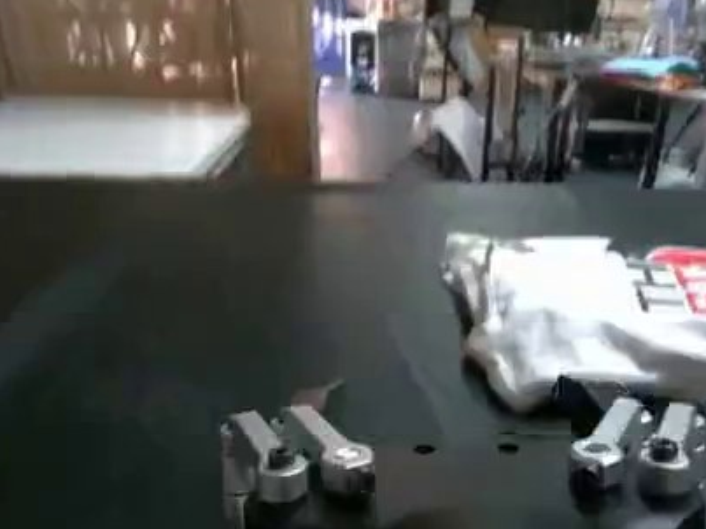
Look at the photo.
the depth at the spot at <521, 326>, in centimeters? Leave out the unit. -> 35.9
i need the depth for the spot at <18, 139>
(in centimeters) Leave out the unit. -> 96.8
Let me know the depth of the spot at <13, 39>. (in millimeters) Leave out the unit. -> 1386
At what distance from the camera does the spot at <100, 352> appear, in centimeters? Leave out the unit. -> 39.8
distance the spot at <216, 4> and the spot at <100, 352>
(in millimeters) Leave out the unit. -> 1101
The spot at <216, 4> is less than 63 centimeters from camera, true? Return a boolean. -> false
